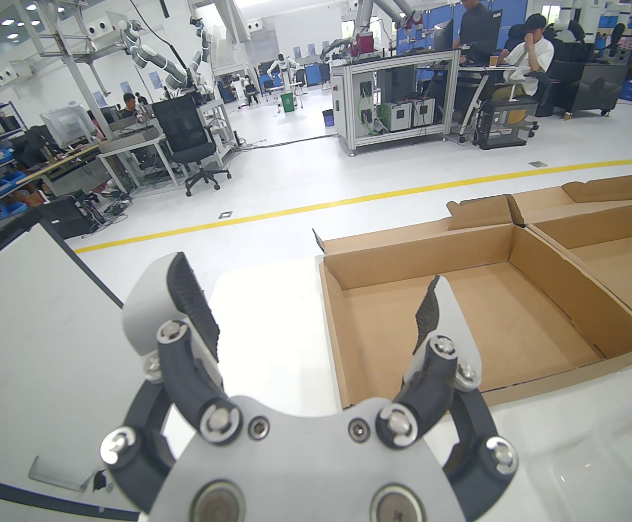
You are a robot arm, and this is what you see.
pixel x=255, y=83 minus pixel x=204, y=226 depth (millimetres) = 3366
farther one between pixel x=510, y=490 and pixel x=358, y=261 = pixel x=358, y=261
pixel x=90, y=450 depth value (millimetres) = 364
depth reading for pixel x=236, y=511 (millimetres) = 45
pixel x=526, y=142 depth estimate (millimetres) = 2397
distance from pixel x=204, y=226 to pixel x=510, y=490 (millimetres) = 2383
